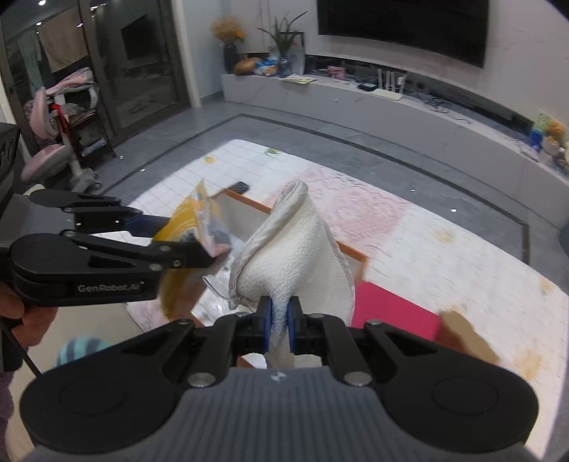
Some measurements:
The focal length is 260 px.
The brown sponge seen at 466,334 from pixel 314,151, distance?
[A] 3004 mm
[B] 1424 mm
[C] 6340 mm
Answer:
B
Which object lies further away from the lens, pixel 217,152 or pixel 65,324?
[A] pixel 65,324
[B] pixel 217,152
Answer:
B
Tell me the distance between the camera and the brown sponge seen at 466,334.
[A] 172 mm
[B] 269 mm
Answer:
B
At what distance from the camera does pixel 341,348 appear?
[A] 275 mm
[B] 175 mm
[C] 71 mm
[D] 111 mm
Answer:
C
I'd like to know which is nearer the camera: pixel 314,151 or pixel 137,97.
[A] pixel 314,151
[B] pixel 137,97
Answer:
A
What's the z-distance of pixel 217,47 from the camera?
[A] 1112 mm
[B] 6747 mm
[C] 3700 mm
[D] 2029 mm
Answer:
D
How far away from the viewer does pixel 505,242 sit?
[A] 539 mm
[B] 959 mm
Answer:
B
